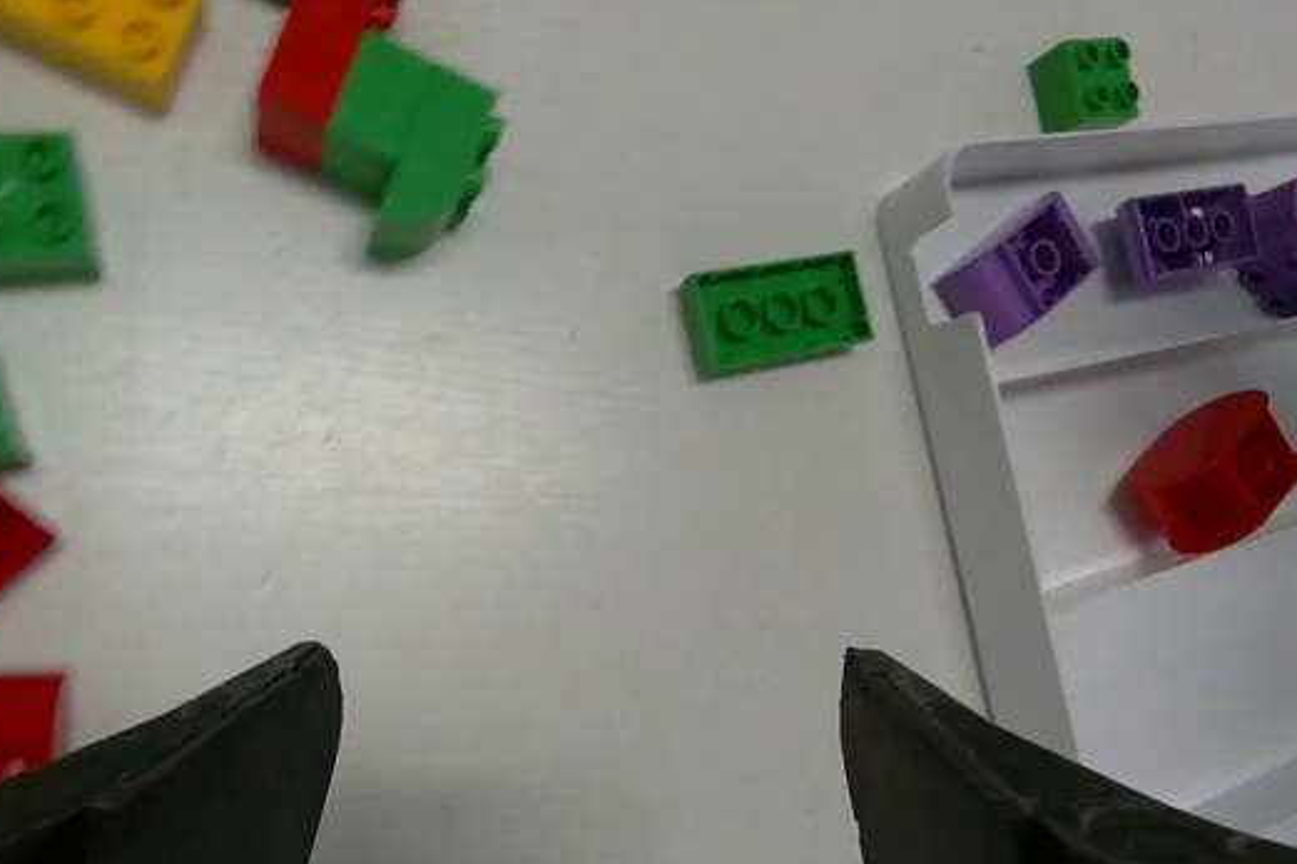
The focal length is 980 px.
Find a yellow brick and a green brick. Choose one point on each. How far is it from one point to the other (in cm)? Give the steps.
Yellow brick: at (118, 16), depth: about 24.7 cm
Green brick: at (785, 312), depth: about 33.1 cm
Gap in the image plane: about 19.2 cm
Depth gap = 33.1 - 24.7 = 8.4 cm
Distance = sqrt(gap in the image plane^2 + depth gap^2) = sqrt(19.2^2 + 8.4^2) = 21.0 cm
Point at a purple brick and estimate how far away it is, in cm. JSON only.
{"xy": [1024, 270], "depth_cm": 34.3}
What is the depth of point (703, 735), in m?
0.318
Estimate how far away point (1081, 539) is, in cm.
37.6
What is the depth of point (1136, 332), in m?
0.393
